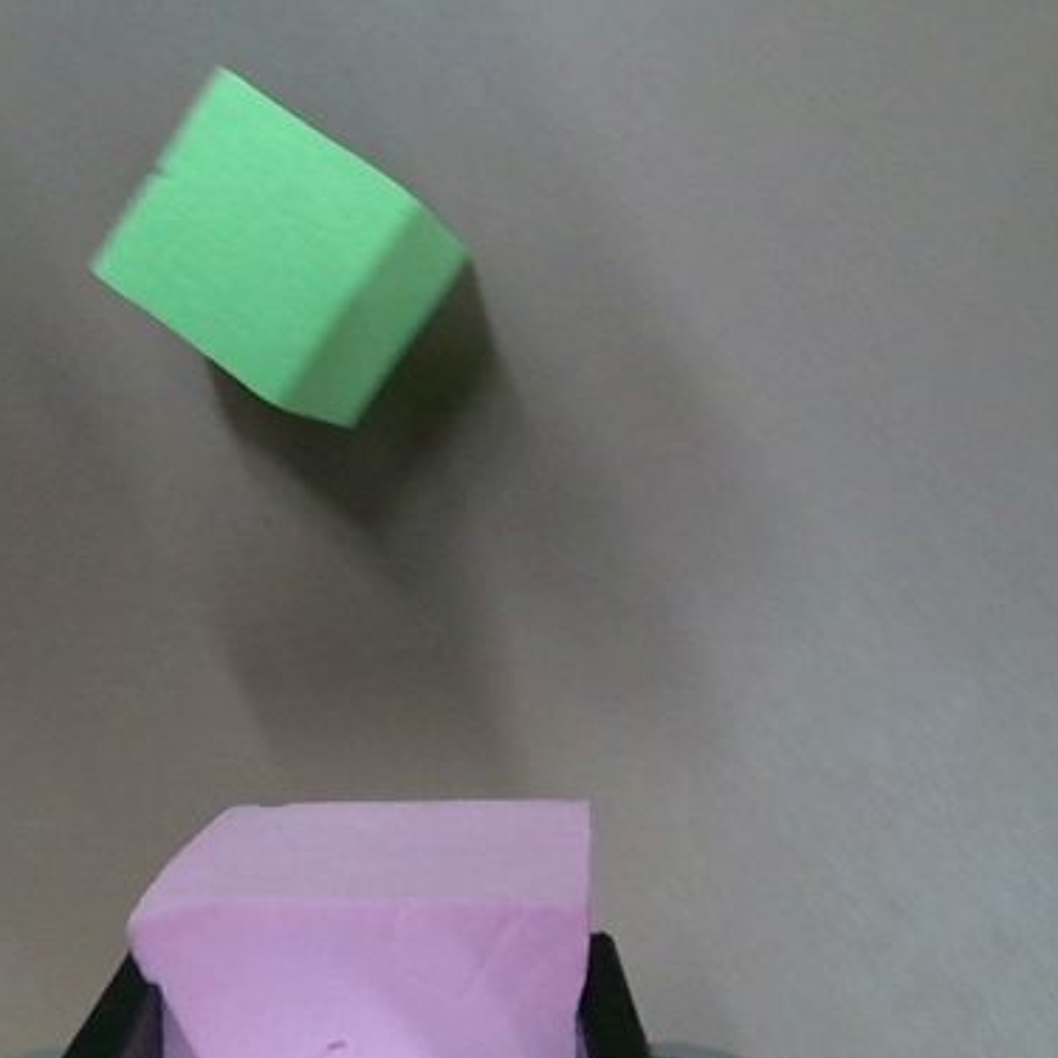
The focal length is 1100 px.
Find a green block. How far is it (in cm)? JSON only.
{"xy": [280, 249], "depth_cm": 26.0}
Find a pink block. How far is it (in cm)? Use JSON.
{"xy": [373, 1036], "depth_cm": 13.6}
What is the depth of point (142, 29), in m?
0.328
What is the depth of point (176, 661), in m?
0.333
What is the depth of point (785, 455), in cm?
29.5
